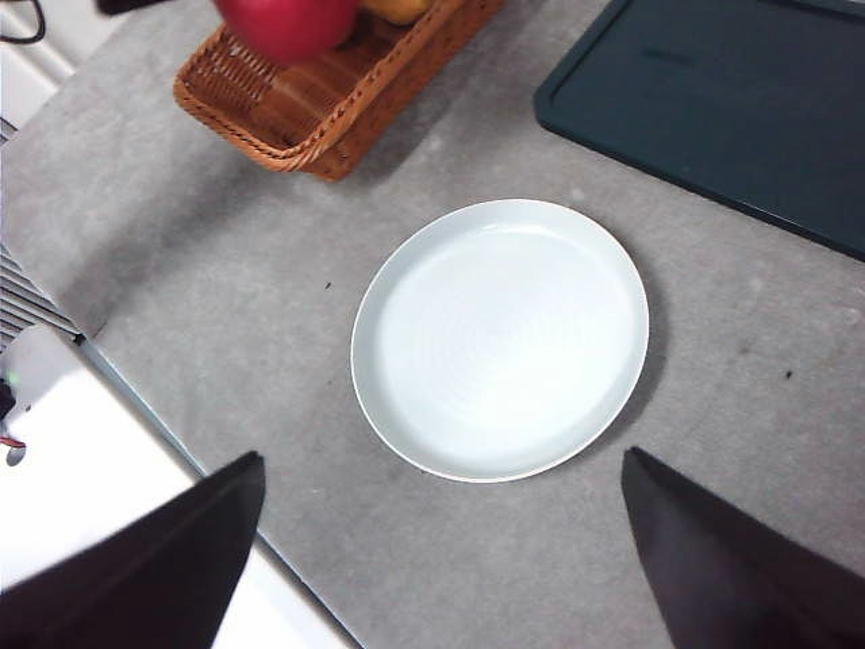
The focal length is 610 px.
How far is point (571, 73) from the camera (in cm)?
44.9
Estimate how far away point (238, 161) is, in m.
0.54
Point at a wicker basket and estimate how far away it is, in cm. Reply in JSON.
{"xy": [325, 93], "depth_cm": 52.5}
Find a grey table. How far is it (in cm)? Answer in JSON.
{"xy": [204, 257], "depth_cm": 50.8}
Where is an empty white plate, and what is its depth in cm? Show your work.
Position in the image: (500, 340)
Edge pixels: (391, 449), (607, 233)
Apparent size = √((607 − 391)² + (449 − 233)²) = 305 px
Real size ≈ 18.5 cm
Depth = focal length × real size / apparent size = 610 × 18.5 / 305 = 37.0 cm
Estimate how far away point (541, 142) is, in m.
0.44
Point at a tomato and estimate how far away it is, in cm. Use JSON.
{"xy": [288, 23], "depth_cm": 32.1}
